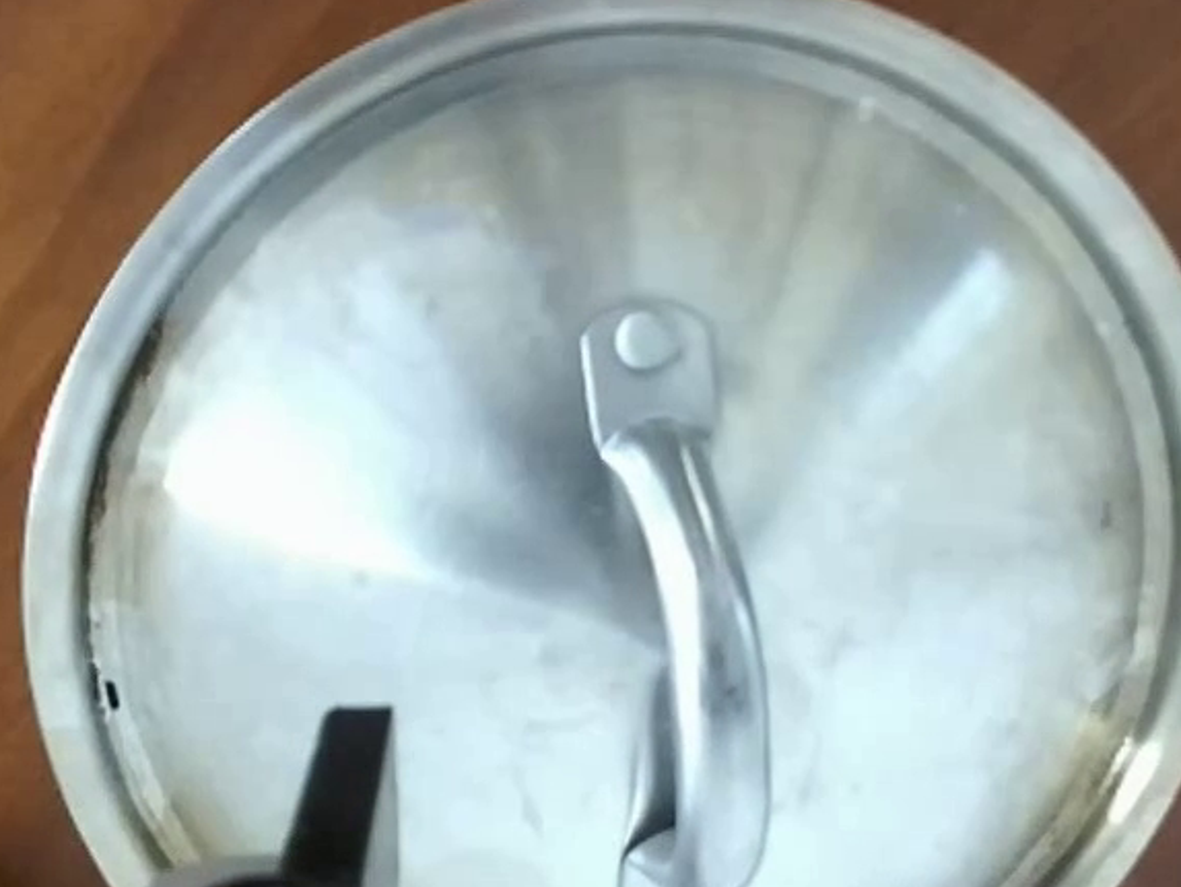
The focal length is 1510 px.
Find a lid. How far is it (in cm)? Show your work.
Location: (409, 665)
Edges: (156, 220), (1122, 878)
Size in pixels = √((1122 - 156)² + (878 - 220)²) = 1169 px
Actual size ≈ 18.5 cm
Depth = focal length · actual size / size in pixels = 1510 · 18.5 / 1169 = 23.9 cm
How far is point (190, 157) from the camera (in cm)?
29.7
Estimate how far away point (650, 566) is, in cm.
22.4
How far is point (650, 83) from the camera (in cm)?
21.2
